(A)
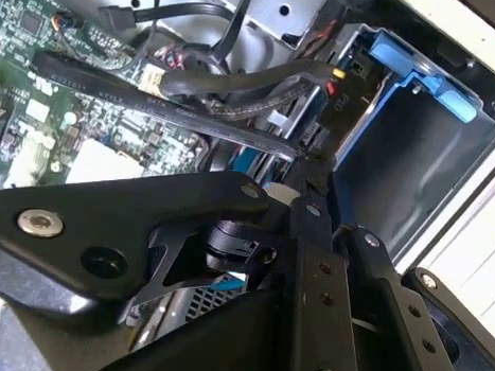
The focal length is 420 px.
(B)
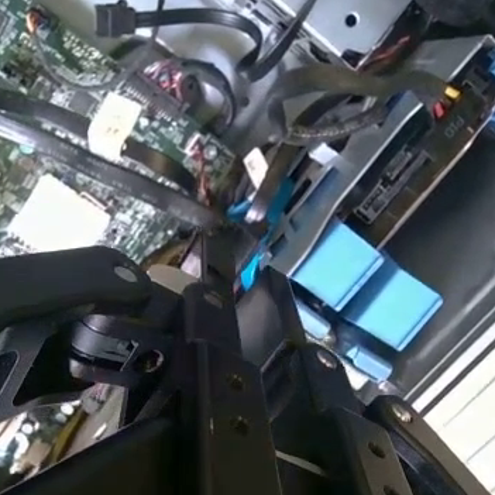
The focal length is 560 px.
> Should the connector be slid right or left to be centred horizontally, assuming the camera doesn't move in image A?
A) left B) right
B
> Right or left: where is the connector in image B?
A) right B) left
B
